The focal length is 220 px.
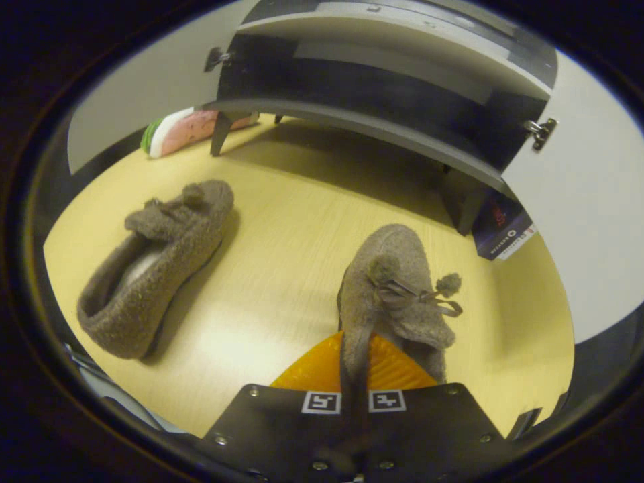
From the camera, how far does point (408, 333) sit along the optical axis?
108mm

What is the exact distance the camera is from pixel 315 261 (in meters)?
0.22

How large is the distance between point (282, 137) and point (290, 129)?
0.07 meters

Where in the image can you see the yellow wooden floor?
(270, 268)

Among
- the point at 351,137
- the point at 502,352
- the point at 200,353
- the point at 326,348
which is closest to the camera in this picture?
the point at 326,348

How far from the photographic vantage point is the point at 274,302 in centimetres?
18.5

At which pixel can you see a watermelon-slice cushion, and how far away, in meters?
(190, 131), 0.329 meters

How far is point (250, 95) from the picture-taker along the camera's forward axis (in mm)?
280

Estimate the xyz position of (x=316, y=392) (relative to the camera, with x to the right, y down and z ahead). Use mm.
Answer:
(-5, 69, 67)

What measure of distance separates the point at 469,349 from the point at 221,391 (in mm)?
249

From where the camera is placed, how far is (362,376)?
0.09 meters

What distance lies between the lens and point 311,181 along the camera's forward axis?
31.7cm

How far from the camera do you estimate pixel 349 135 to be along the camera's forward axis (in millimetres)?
486

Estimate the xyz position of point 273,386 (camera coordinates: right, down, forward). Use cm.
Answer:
(-2.6, 7.6, 7.8)

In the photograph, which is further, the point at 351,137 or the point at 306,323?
the point at 351,137

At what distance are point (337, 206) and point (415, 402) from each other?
26.2 cm

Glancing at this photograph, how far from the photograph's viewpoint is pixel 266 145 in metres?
0.38

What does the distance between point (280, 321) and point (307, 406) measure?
119mm

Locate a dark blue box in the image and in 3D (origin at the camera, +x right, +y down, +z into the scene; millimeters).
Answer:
[502,231], at (252, -18, 226)

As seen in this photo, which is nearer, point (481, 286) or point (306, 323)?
point (306, 323)
